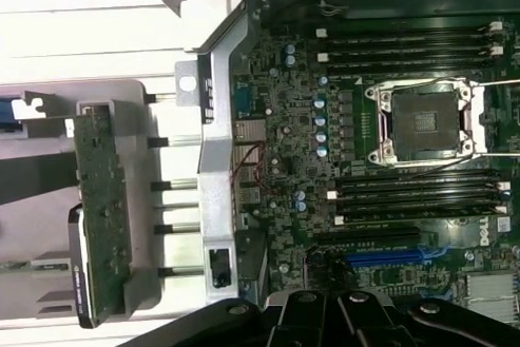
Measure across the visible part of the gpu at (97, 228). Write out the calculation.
Actual size ~ 16.3 cm
Edges: (87, 105), (106, 319)
Apparent size = sqrt((106 - 87)**2 + (319 - 105)**2) = 215 px
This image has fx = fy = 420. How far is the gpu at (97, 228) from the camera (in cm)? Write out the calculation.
Distance from the camera = focal length * actual size / apparent size = 420 * 16.3 / 215 = 31.8 cm
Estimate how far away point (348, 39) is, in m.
0.354
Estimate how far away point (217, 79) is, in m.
0.223
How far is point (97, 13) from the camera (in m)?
0.369
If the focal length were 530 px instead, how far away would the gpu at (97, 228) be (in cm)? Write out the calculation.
Distance from the camera = focal length * actual size / apparent size = 530 * 16.3 / 215 = 40.2 cm
